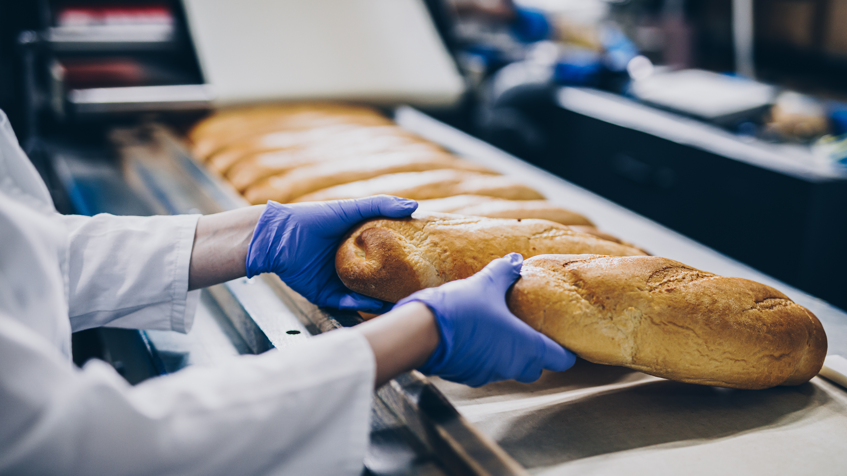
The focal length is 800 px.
Operator: How much farther than pixel x=280, y=403 is pixel x=581, y=317 from the camera?
A. 0.10 meters
B. 0.22 meters
C. 0.92 meters
D. 0.45 meters
Robot: A. 0.10 meters
Operator: How much farther than pixel x=358, y=346 is pixel x=701, y=288 from the camera?
A. 0.11 meters
B. 0.17 meters
Robot: A. 0.11 meters
Operator: Let me check the distance from the blue nitrile glove at x=487, y=330 to the crusty bread loaf at x=670, y=320.
A. 0.09 meters
B. 0.15 meters
Robot: B. 0.15 meters
Operator: i need the depth for the crusty bread loaf at x=670, y=320
A. 1.30 meters
B. 0.62 meters
C. 2.72 meters
D. 0.30 meters
Robot: B. 0.62 meters
Operator: Say how far pixel x=358, y=346 is from pixel x=701, y=288.
A. 0.29 meters
B. 0.48 meters
Robot: A. 0.29 meters
Operator: Estimate the camera's range to the blue nitrile glove at x=487, y=330.
A. 0.58 meters
B. 0.90 meters
Robot: A. 0.58 meters
